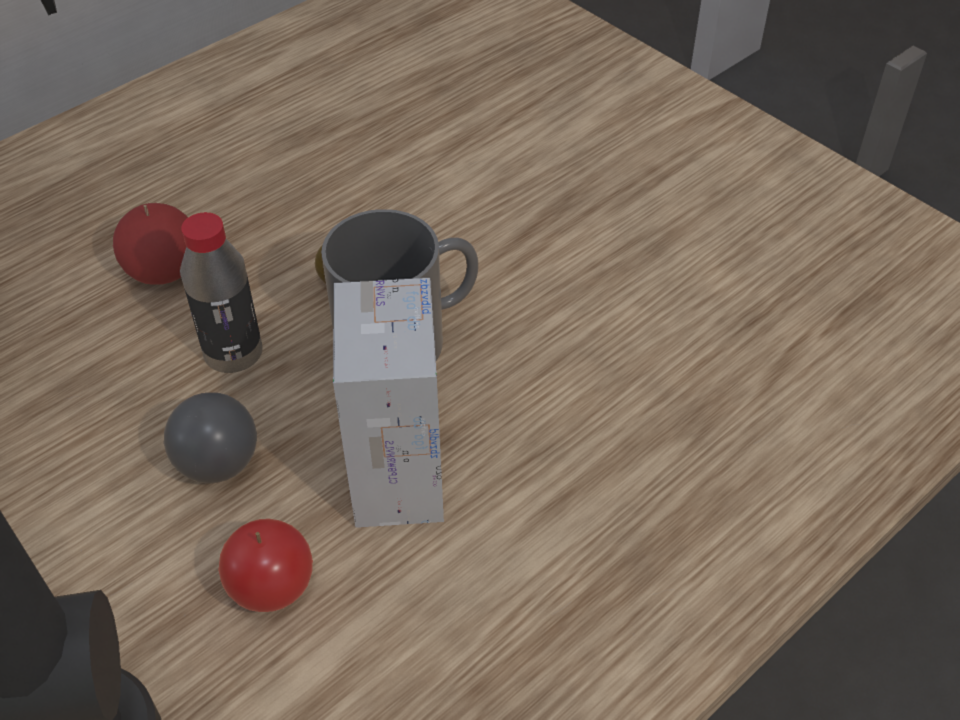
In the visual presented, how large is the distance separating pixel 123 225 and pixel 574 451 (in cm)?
41.8

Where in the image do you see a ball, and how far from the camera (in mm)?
[210, 437], 817 mm

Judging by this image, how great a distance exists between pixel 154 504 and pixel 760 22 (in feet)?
7.29

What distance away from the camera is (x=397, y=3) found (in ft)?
4.24

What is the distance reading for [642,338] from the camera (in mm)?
958

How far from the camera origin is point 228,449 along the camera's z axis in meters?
0.82

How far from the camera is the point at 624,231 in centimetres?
104.4

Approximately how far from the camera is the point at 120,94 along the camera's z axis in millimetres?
1182

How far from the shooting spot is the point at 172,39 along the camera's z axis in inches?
52.30

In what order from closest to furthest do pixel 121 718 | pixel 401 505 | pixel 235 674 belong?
pixel 121 718, pixel 235 674, pixel 401 505

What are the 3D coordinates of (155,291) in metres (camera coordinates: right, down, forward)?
(-0.279, -0.059, 0.996)

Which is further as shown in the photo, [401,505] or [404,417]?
[401,505]

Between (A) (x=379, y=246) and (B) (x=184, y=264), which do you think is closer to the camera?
(B) (x=184, y=264)

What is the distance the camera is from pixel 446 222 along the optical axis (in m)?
1.05

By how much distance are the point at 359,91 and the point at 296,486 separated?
1.606 ft

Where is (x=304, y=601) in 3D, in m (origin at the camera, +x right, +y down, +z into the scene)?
(-0.121, 0.166, 0.798)

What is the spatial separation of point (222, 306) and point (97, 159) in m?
0.33

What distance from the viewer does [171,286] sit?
1000mm

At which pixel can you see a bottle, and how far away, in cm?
[219, 296], 87.0 cm
